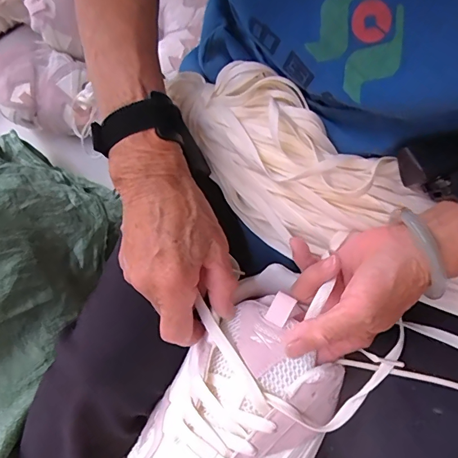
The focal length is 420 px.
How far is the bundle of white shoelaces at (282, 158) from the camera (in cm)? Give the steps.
Opposite edges: (173, 76), (377, 226)
Physical size: about 21.3 cm
Size in pixels = sqrt((377 - 173)^2 + (226 - 76)^2) = 253 px
Distance from the camera = focal length * physical size / size in pixels = 420 * 21.3 / 253 = 35.4 cm
